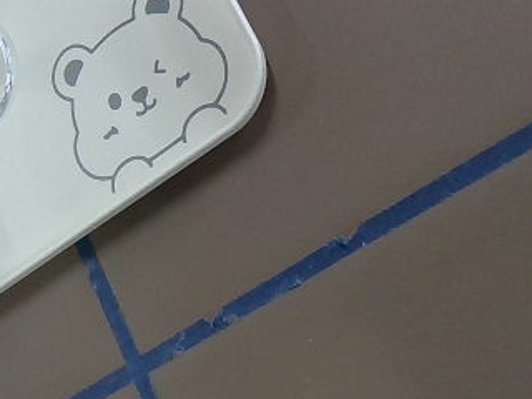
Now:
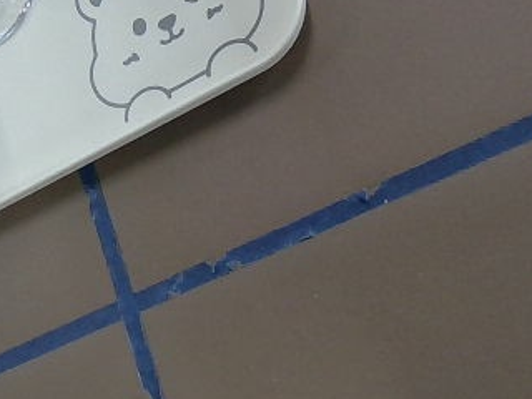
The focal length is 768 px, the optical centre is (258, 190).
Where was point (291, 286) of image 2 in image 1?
[286, 334]
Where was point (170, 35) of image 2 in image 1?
[144, 106]
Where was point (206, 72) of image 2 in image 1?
[182, 138]
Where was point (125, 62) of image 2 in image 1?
[105, 136]
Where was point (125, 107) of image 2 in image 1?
[111, 179]
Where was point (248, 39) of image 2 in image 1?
[217, 103]
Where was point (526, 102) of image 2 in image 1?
[482, 136]
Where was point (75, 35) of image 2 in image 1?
[56, 115]
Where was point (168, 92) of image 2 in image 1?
[149, 160]
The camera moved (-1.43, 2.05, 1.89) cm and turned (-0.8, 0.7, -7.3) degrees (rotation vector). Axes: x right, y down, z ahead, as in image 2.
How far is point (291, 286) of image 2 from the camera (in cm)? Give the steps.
Match in image 1: (286, 334)
Lens distortion: small
With the camera's turn undone = (286, 334) rotated by (0.8, -0.7, 7.3) degrees = (259, 325)
Shift in y = 325 - 286 = 39 px
Pixels from centre = 325 - 190 = 135 px
Depth = (focal length × move down - pixels from centre × move ahead) / shift = (768 × 2.05 - 135 × 1.89) / 39 = (1574.4 - 255.15) / 39 = 1319.25 / 39 = 33.8 cm
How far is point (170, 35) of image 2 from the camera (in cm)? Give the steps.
Match in image 1: (144, 106)
Lens distortion: small
With the camera's turn undone = (144, 106) rotated by (0.8, -0.7, 7.3) degrees = (147, 81)
Shift in y = 81 - 35 = 46 px
Pixels from centre = 81 - 190 = -109 px
Depth = (focal length × move down - pixels from centre × move ahead) / shift = (768 × 2.05 - (-109) × 1.89) / 46 = (1574.4 - (-206.01)) / 46 = 1780.41 / 46 = 38.7 cm
